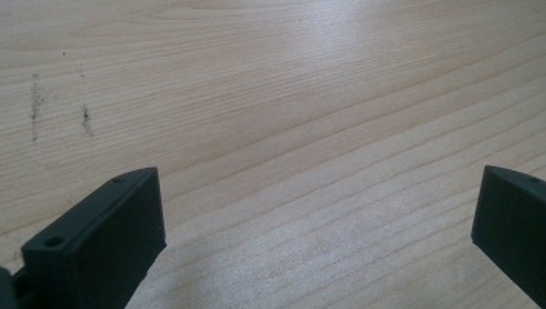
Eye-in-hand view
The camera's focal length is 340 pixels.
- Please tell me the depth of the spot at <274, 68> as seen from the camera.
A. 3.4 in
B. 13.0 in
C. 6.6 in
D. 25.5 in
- C
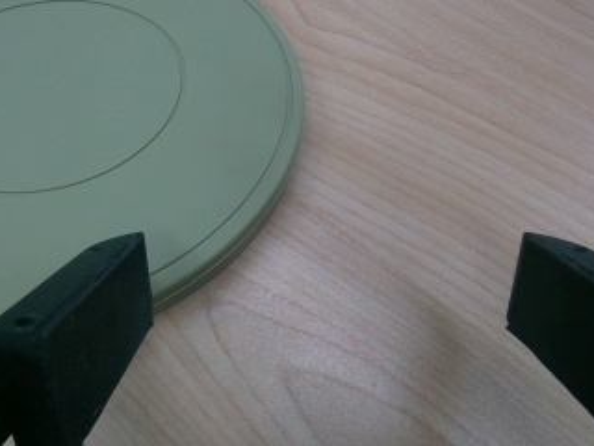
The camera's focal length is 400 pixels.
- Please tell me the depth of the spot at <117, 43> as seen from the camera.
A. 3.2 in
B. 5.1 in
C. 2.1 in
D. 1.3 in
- B
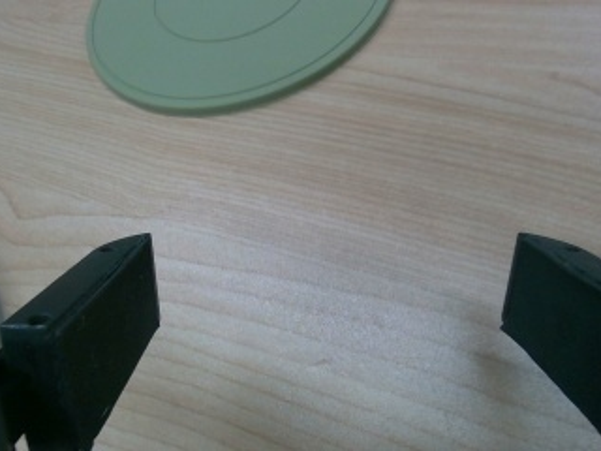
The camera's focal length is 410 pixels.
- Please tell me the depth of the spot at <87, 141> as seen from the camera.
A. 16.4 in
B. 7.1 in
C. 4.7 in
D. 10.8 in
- B
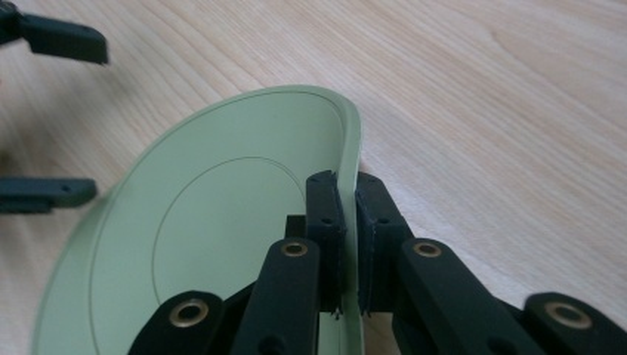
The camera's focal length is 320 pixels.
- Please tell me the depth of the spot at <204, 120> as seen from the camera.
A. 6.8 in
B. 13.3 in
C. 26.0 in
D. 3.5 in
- A
